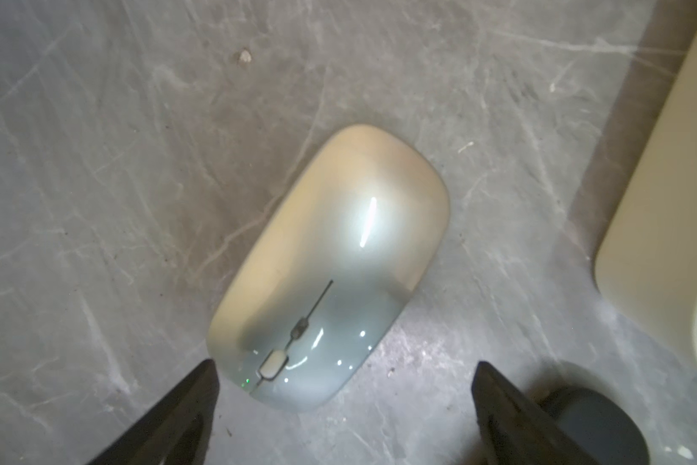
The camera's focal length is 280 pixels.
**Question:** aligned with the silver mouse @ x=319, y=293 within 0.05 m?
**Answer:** yes

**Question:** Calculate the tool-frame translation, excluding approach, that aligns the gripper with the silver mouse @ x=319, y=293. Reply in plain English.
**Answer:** The sideways and vertical offset from the gripper's axis to the silver mouse @ x=319, y=293 is 0.7 cm left and 2.1 cm up.

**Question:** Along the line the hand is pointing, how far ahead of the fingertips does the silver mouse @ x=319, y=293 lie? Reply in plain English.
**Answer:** Measured along the approach axis, the fingertips are short of the silver mouse @ x=319, y=293 by 1.5 cm.

